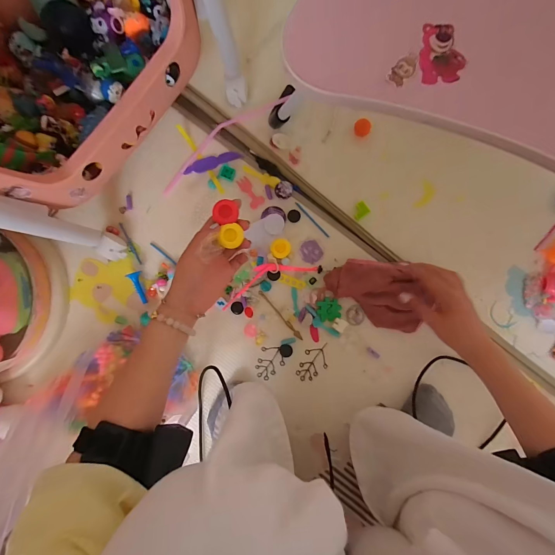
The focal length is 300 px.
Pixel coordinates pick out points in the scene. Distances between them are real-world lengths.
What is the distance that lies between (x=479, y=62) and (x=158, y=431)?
1.662ft

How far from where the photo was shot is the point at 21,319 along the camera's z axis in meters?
0.46

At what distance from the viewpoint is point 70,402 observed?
42.5 centimetres

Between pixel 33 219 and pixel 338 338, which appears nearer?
pixel 33 219

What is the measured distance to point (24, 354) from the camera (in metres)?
0.48

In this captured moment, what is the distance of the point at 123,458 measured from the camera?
10.91 inches

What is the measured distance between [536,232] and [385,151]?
0.896ft

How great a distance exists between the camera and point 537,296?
476 millimetres

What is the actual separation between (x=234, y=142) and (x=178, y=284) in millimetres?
284

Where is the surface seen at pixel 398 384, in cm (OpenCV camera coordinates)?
(19.4, 17.2, 48.2)

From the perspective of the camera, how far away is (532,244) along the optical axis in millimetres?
481

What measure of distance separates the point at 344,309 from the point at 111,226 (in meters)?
0.41

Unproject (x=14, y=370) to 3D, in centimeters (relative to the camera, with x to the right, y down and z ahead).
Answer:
(-45.4, 16.0, 51.7)

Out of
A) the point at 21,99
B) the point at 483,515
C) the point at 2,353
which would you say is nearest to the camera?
the point at 483,515

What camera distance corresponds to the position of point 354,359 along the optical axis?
0.49m

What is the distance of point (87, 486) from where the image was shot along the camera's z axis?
0.25 meters

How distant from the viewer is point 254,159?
1.642 feet

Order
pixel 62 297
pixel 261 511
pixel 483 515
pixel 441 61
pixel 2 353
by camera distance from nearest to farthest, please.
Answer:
1. pixel 261 511
2. pixel 483 515
3. pixel 441 61
4. pixel 2 353
5. pixel 62 297

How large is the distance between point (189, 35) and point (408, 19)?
25.4 cm

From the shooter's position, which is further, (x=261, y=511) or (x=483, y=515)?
(x=483, y=515)

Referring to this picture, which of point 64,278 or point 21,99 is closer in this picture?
point 21,99

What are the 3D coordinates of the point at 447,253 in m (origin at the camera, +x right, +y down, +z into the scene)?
(0.286, -0.041, 0.506)

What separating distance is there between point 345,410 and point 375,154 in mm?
421
